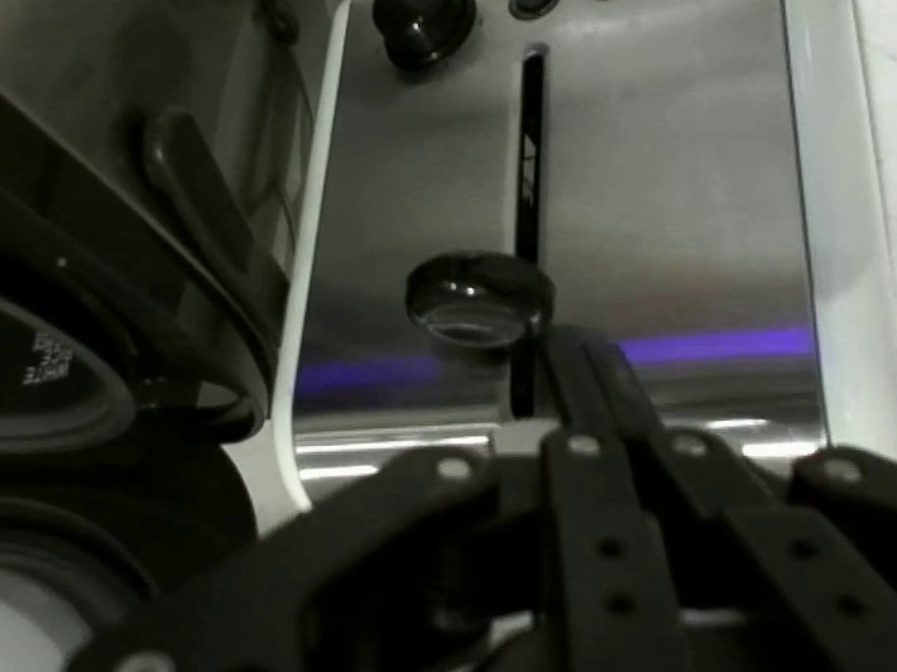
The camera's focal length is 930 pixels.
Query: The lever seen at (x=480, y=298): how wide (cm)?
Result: 3.2 cm
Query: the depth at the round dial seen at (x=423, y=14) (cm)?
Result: 26.4 cm
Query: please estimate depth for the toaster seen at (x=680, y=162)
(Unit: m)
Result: 0.221 m
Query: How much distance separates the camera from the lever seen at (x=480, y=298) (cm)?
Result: 19.6 cm
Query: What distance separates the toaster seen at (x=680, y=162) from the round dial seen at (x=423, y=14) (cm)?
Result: 8.9 cm
